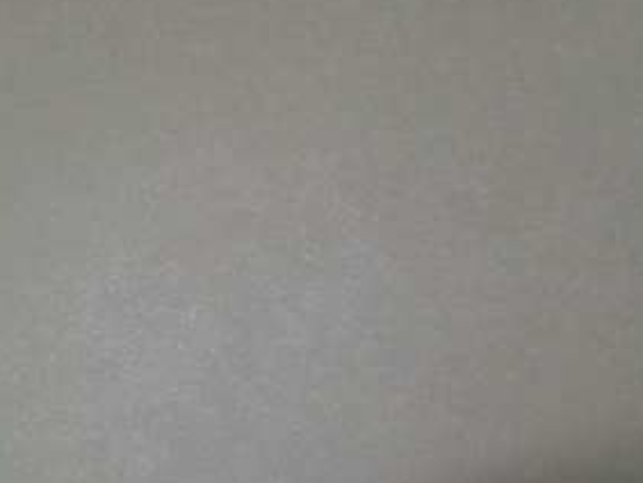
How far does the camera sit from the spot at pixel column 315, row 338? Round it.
around 19 cm

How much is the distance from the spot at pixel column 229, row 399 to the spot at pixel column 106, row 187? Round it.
around 6 cm

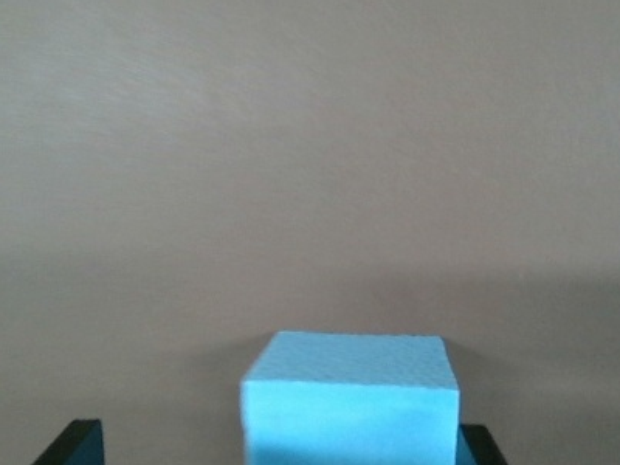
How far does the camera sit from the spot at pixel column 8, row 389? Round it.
around 24 cm

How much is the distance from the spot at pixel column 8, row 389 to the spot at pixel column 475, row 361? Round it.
around 18 cm

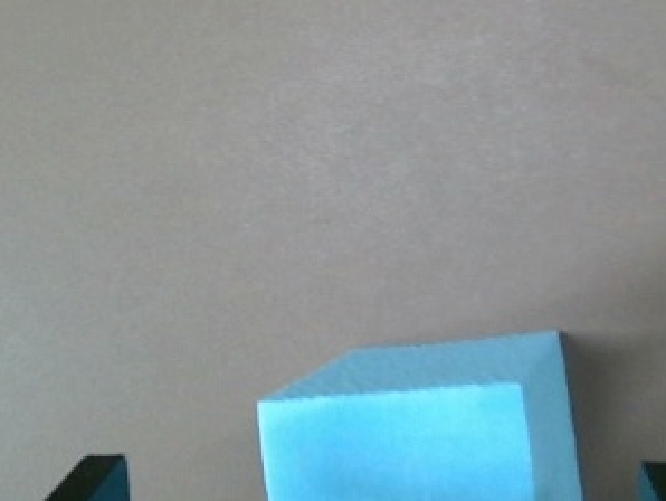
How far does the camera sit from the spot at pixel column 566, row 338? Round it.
around 23 cm

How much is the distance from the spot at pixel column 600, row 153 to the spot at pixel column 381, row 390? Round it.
around 9 cm

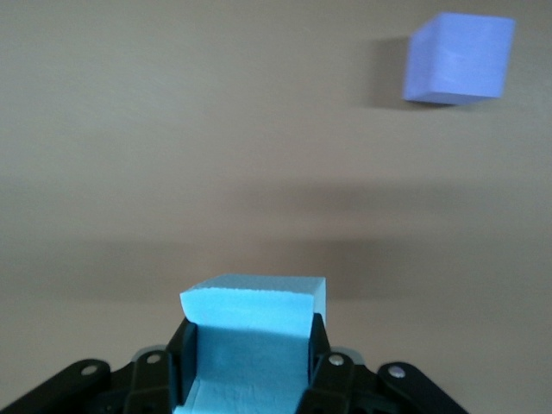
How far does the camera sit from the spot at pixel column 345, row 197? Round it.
around 35 cm

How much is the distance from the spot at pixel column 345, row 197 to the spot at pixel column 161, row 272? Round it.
around 21 cm

